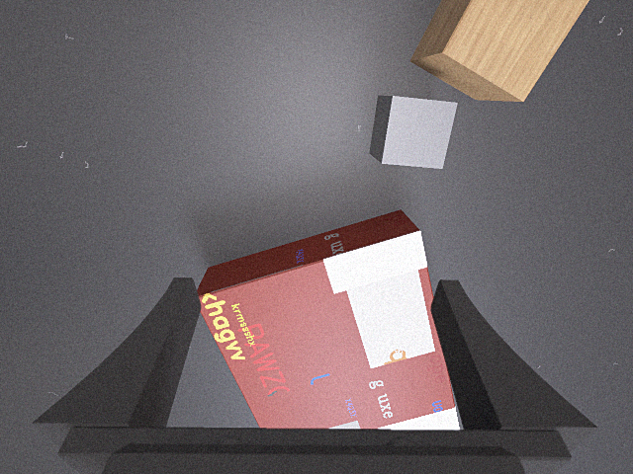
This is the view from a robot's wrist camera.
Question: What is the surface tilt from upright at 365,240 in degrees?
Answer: 0 degrees

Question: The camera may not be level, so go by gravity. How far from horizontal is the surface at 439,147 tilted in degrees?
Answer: 0 degrees

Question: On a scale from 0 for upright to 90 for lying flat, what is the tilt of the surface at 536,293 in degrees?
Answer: 90 degrees

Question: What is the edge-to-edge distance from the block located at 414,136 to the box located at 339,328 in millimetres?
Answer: 32 mm

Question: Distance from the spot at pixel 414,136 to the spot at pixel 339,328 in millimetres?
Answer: 112 mm

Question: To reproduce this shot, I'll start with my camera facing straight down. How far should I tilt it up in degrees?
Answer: 22 degrees

